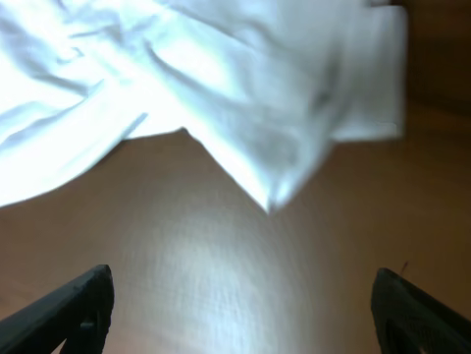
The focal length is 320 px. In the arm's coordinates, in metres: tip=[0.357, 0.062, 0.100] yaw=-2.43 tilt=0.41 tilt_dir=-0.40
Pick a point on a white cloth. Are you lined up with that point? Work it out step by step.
White cloth: at (65, 77)
Where the gripper would land: (275, 221)
Gap right in the picture: about -0.147 m
Gap up in the picture: about 0.093 m
Picture right, in the arm's axes = (cos(yaw), sin(yaw)) = (cos(-2.43), sin(-2.43)) = (-0.757, -0.653)
Picture up, in the arm's axes = (-sin(yaw), cos(yaw)) = (0.653, -0.757)
Move = gap right * picture right + gap up * picture up = -0.147 * (-0.757, -0.653) + 0.093 * (0.653, -0.757) = (0.172, 0.026) m
Goal = tip + move = (0.357, 0.062) + (0.172, 0.026) = (0.529, 0.088) m
Distance to move = sqrt(0.172^2 + 0.026^2) = 0.174 m
Lined up (within 0.02 m)? 0.174 >= 0.02, so no
